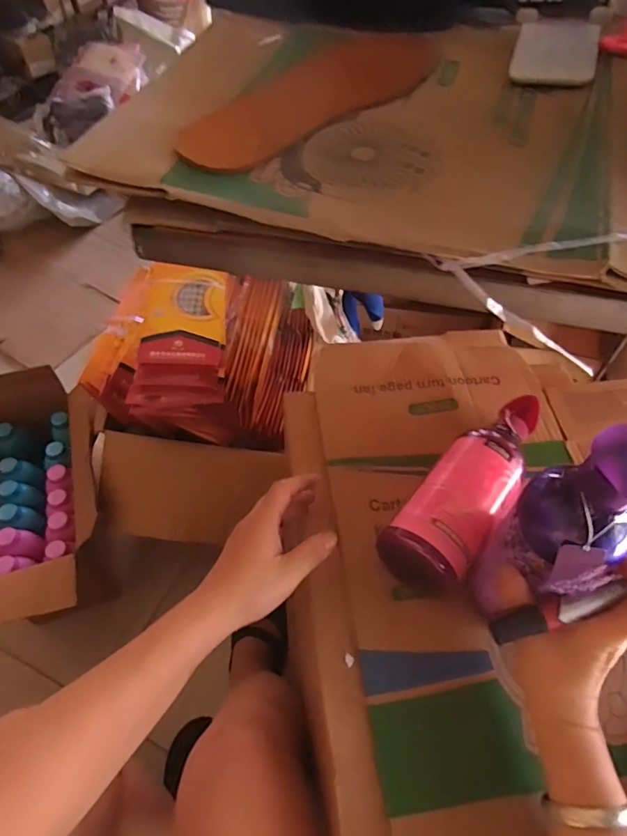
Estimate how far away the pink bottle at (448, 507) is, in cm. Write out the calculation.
Edge pixels: (539, 402), (397, 579)
Physical size ≈ 21.9 cm
Apparent size = √((539 - 397)² + (579 - 402)²) = 227 px
Focal length ≈ 490 px
Distance = focal length · physical size / apparent size = 490 · 21.9 / 227 = 47.3 cm
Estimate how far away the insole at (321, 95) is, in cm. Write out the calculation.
Edge pixels: (180, 157), (430, 40)
Physical size ≈ 22.1 cm
Apparent size = √((430 - 180)² + (157 - 40)²) = 276 px
Distance = focal length · physical size / apparent size = 490 · 22.1 / 276 = 39.2 cm
